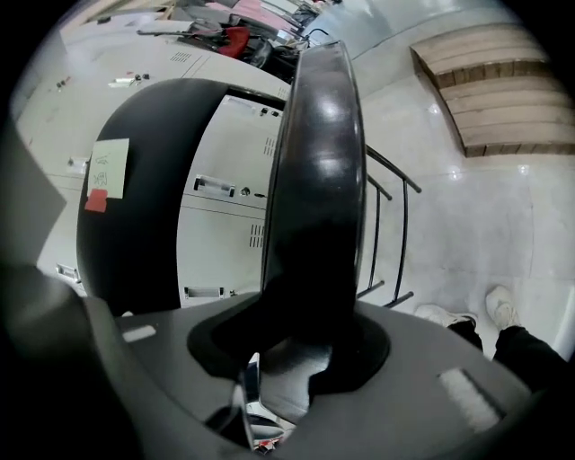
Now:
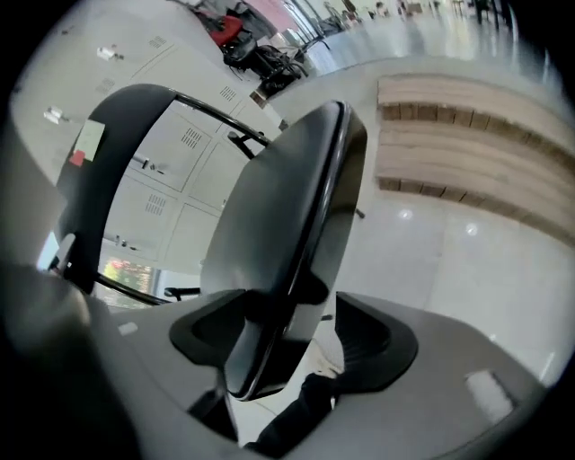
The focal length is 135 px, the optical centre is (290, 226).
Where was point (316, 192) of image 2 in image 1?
moved
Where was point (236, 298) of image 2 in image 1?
on the gripper
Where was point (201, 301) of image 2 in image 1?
on the gripper
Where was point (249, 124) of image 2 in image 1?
hidden
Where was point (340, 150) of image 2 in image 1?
moved
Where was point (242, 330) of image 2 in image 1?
on the gripper
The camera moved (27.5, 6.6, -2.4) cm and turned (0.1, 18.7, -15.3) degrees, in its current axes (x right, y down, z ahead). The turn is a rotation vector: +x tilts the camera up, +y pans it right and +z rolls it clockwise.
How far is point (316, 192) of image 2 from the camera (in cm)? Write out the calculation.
Same point in image 1: it moved, so can't triangulate
Depth by eye ~ 8.9 cm
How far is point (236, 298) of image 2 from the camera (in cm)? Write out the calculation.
Same point in image 1: it moves with the camera, so can't triangulate
Depth by eye ~ 9.2 cm
